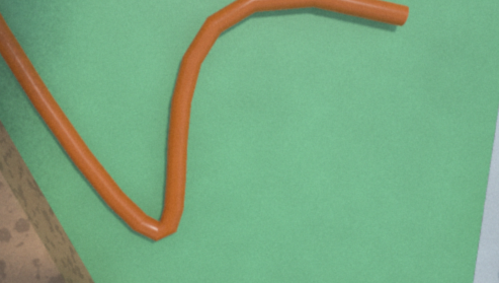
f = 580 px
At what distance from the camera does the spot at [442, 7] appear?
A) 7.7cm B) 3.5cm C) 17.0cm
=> C
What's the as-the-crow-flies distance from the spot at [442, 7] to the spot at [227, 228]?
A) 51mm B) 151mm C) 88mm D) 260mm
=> C
